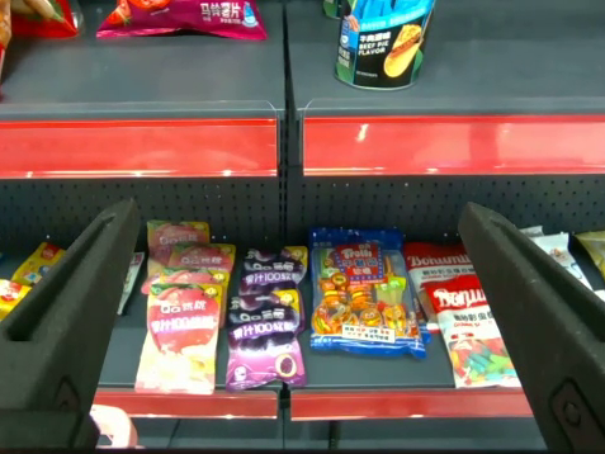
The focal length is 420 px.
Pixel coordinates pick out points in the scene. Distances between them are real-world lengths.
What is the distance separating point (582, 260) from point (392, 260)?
358 millimetres

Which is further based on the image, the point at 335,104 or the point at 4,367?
the point at 335,104

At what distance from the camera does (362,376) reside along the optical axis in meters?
0.578

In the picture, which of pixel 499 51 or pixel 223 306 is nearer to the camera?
pixel 499 51

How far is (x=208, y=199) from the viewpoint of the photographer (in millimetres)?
691

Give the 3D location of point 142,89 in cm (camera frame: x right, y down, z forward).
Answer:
(-12.3, -10.5, 30.7)

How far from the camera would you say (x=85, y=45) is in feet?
1.277

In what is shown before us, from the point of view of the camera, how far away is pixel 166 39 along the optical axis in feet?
1.315

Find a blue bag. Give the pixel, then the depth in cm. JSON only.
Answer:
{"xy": [362, 292], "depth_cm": 64.6}

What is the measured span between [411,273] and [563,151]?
0.421 metres

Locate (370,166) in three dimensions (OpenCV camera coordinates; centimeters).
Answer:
(4.7, -4.2, 29.0)

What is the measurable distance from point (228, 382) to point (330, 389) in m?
0.140

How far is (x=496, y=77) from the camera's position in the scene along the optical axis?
0.323 meters

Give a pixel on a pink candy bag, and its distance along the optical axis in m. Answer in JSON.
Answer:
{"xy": [180, 335], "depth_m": 0.582}

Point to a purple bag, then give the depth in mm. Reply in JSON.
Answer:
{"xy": [266, 335], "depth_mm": 598}

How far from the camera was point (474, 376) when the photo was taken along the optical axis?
1.918 ft

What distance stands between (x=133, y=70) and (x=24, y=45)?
152mm

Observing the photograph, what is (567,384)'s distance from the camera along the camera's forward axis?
0.273 feet

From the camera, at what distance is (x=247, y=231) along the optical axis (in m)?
0.743
